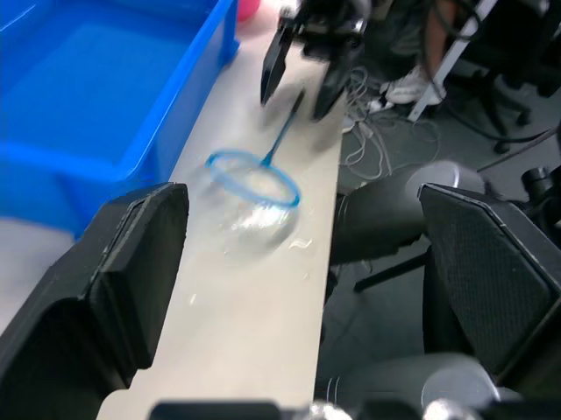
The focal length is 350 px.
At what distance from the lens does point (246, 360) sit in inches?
8.43

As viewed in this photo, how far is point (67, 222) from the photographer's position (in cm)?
22.0

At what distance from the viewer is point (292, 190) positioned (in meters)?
0.294

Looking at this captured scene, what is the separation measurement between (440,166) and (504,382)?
0.387 meters

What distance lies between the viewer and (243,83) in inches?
14.21

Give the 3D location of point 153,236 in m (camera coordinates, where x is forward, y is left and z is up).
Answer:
(0.070, 0.025, -0.006)

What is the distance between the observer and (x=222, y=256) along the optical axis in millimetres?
249

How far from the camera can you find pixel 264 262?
0.829 feet

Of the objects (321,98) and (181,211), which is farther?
(321,98)

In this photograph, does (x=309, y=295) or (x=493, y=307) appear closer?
(x=493, y=307)

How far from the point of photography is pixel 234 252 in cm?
25.3

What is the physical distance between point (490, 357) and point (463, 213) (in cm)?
3.1

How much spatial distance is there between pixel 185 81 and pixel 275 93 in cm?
15.3

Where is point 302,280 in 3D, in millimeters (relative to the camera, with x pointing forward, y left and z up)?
(249, -16, -52)

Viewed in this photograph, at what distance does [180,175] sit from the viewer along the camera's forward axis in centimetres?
28.0

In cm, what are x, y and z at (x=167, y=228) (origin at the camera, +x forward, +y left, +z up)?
(7.9, 2.6, -0.5)

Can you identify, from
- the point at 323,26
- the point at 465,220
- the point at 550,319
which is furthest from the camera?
the point at 323,26

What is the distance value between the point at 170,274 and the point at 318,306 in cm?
17.4

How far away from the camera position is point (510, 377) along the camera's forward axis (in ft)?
0.212

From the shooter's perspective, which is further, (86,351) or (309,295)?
(309,295)

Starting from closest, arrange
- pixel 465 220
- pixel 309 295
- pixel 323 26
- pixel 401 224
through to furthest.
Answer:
pixel 465 220 → pixel 309 295 → pixel 323 26 → pixel 401 224

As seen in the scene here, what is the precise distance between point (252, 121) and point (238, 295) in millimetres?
174
